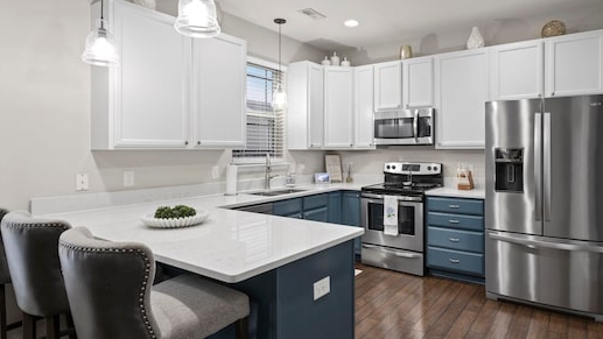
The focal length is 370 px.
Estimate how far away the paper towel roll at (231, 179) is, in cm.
366.8
